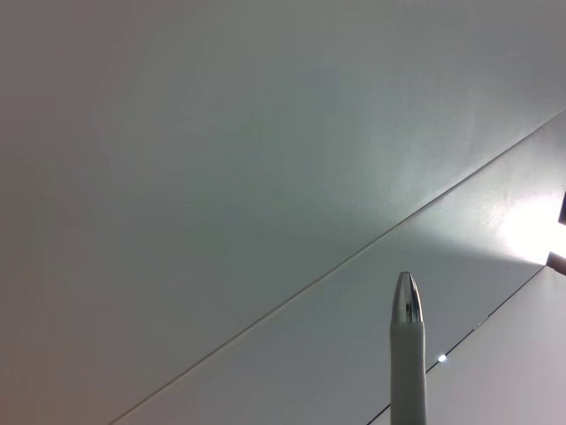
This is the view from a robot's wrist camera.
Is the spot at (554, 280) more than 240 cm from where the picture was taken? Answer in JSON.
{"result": false}

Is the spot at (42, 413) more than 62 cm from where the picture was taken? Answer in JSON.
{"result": false}

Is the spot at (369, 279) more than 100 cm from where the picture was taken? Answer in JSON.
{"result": false}

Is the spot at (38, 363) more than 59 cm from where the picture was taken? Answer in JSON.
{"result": false}

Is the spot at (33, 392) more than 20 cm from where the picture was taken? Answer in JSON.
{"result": true}

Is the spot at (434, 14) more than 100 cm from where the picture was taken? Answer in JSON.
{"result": false}

